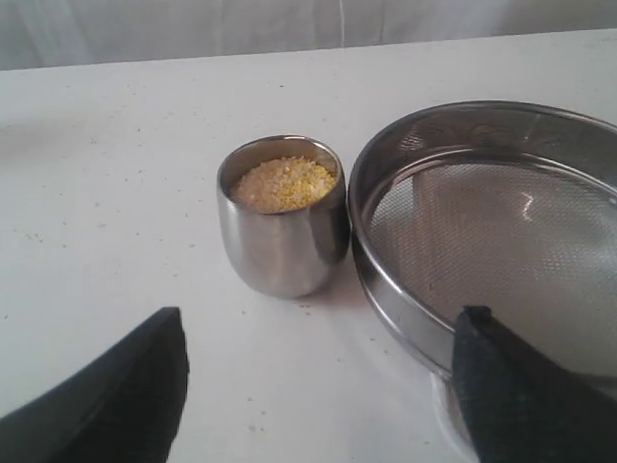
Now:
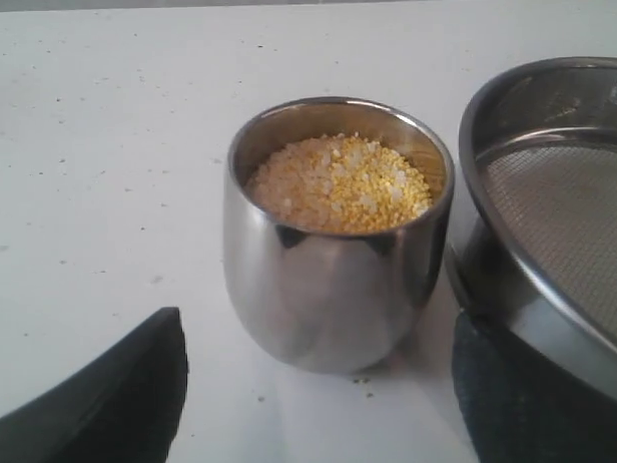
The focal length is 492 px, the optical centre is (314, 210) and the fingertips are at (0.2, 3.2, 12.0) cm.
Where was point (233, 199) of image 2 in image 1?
[220, 196]
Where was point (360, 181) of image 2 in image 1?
[296, 185]
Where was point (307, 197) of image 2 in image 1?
[263, 194]
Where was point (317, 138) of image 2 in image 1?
[278, 159]
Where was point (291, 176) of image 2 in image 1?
[258, 182]
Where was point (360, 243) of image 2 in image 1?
[281, 217]
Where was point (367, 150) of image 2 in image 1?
[306, 167]
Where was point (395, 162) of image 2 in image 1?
[320, 174]
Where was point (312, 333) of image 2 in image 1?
[265, 272]
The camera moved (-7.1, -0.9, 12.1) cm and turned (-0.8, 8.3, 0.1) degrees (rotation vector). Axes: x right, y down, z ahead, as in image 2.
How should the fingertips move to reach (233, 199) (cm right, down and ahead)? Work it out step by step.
In image 1: (220, 196)
Lens distortion: small
Corrected for the turn = (220, 196) rotated by (0.8, -8.3, -0.1) degrees = (143, 189)
Shift in x = 143 − 233 = -90 px
Pixels from centre = 143 − 314 = -171 px
Depth = (focal length × move right − pixels from centre × move ahead) / shift = (492 × (-7.1) − (-171) × 12.1) / (-90) = (-3493.2 − (-2069.1)) / (-90) = -1424.1 / (-90) = 15.8 cm
Right of the camera = (x − centre x) × depth / focal length = (233 − 314) × 15.8 / 492 = -2.6 cm
Down from the camera = (y − centre y) × depth / focal length = (199 − 210) × 15.8 / 492 = -0.4 cm
Offset = (right, down, depth) − fingertips = (-2.6, -0.4, 15.8) − (0.2, 3.2, 12.0) = (-2.8, -3.6, 3.8) cm
If I closed now, would that point be between the fingertips? no
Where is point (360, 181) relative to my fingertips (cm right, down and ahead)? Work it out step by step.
In image 1: (296, 185)
Lens distortion: small
Corrected for the turn = (296, 185) rotated by (0.8, -8.3, -0.1) degrees = (224, 178)
Shift in x = 224 − 360 = -136 px
Pixels from centre = 224 − 314 = -90 px
Depth = (focal length × move right − pixels from centre × move ahead) / shift = (492 × (-7.1) − (-90) × 12.1) / (-136) = (-3493.2 − (-1089)) / (-136) = -2404.2 / (-136) = 17.7 cm
Right of the camera = (x − centre x) × depth / focal length = (360 − 314) × 17.7 / 492 = 1.7 cm
Down from the camera = (y − centre y) × depth / focal length = (181 − 210) × 17.7 / 492 = -1.0 cm
Offset = (right, down, depth) − fingertips = (1.7, -1.0, 17.7) − (0.2, 3.2, 12.0) = (1.5, -4.2, 5.7) cm
If I closed now, would that point be between the fingertips? no
